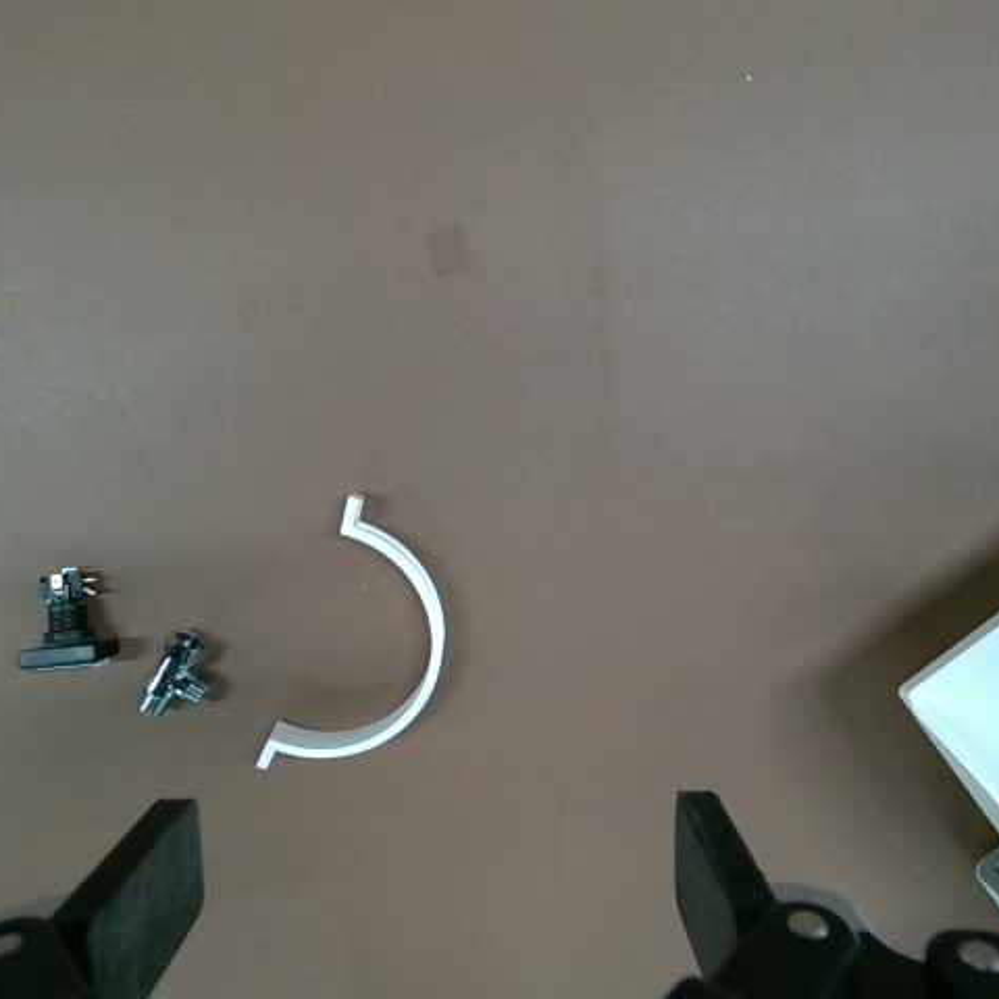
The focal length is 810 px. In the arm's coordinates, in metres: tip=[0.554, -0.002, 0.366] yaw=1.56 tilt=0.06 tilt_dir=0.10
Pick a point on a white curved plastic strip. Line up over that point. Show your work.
White curved plastic strip: at (290, 739)
Spot straight below the gripper: (474, 520)
Gap right in the picture ≈ -0.127 m
Gap up in the picture ≈ -0.144 m
Picture right, in the arm's axes = (cos(yaw), sin(yaw)) = (cos(1.56), sin(1.56)) = (0.011, 1.000)
Picture up, in the arm's axes = (-sin(yaw), cos(yaw)) = (-1.000, 0.011)
Move = gap right × picture right + gap up × picture up = -0.127 × (0.011, 1.000) + (-0.144) × (-1.000, 0.011) = (0.143, -0.129) m
New position = tip + move = (0.554, -0.002) + (0.143, -0.129) = (0.697, -0.131) m
Distance to move = √(0.143² + (-0.129)²) = 0.193 m
Lined up before moving (within 0.02 m)? 0.193 ≥ 0.02, so no
